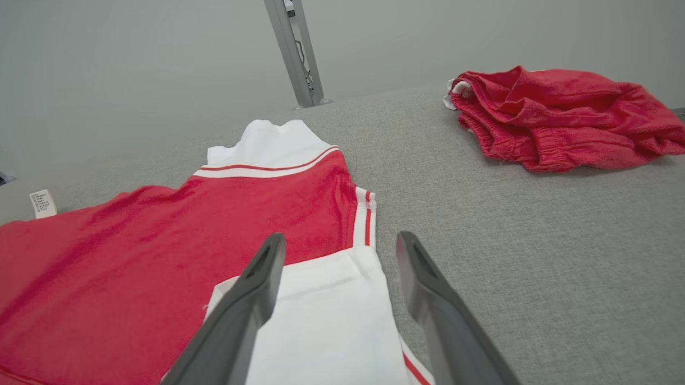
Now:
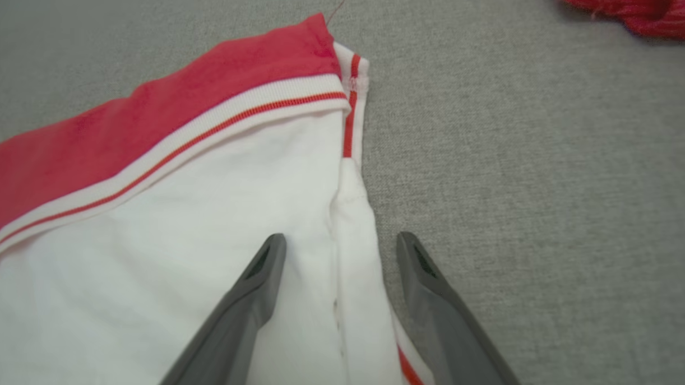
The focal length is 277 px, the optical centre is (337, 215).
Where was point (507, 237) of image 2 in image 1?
[458, 288]
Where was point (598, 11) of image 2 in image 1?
[505, 160]
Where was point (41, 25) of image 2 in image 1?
[149, 158]
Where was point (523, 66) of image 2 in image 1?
[463, 194]
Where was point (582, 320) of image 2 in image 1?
[503, 332]
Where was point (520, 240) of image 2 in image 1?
[465, 290]
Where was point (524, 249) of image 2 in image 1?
[468, 295]
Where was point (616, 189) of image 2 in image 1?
[518, 260]
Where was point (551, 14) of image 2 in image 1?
[479, 162]
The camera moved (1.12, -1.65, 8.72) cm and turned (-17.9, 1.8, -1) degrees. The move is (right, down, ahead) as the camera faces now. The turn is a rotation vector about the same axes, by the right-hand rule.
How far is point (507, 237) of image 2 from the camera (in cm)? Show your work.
In image 1: (458, 288)
Lens distortion: small
Corrected for the turn = (458, 288) rotated by (17.9, -1.8, 1) degrees = (444, 201)
Parallax in x = 444 - 507 = -63 px
Pixels from centre = 444 - 337 = 107 px
Depth = (focal length × move right - pixels from centre × move ahead) / parallax = (277 × 1.12 - 107 × 8.72) / (-63) = (310.24 - 933.04) / (-63) = -622.8 / (-63) = 9.9 cm
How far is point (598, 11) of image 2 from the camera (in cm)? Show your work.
In image 1: (505, 160)
Lens distortion: too large to triangulate
Depth ≈ 12.5 cm
